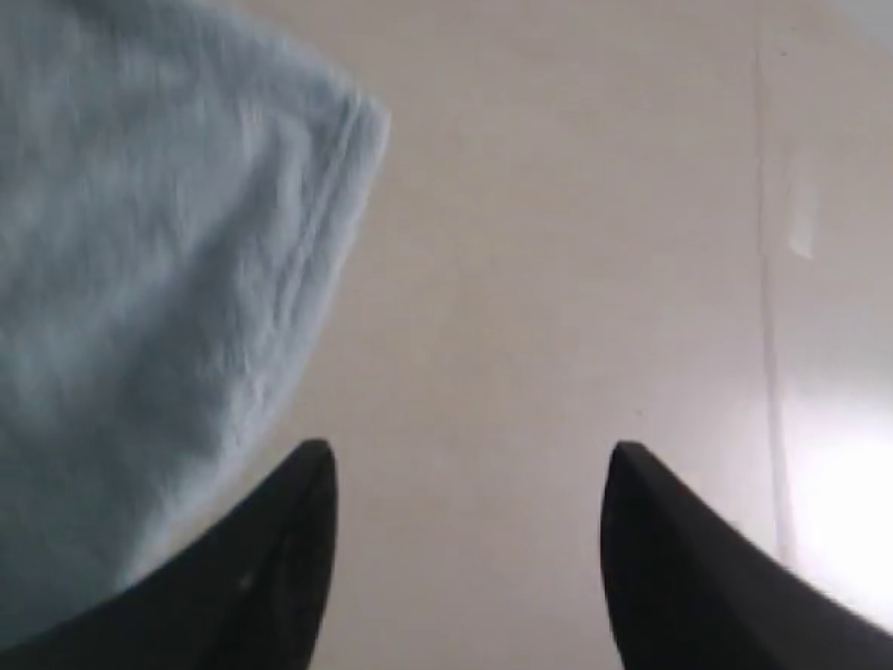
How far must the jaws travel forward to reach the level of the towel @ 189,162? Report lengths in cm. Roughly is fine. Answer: 17 centimetres
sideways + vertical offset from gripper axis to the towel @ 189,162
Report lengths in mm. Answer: left 103 millimetres, up 22 millimetres
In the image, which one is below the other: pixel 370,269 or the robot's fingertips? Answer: the robot's fingertips
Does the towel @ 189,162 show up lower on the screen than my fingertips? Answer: no
